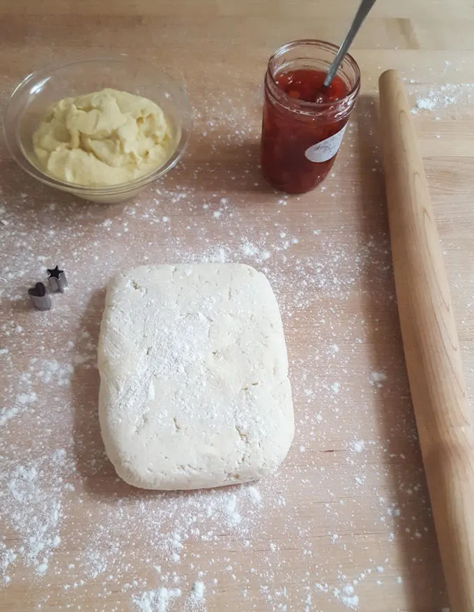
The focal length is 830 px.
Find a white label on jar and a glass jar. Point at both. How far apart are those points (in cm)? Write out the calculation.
White label on jar: at (325, 148), depth ≈ 63.0 cm
Glass jar: at (305, 114), depth ≈ 60.0 cm
Difference across the image ≈ 2.6 cm
Depth difference = 63.0 - 60.0 = 3.0 cm
Distance = sqrt(difference across the image^2 + depth difference^2) = sqrt(2.6^2 + 3.0^2) = 4.0 cm
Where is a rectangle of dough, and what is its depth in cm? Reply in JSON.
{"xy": [194, 377], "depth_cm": 58.1}
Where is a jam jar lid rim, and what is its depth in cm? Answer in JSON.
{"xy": [327, 47], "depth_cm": 64.3}
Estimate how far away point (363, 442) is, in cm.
60.0
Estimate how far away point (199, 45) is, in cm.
74.9
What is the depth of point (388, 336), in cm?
63.6
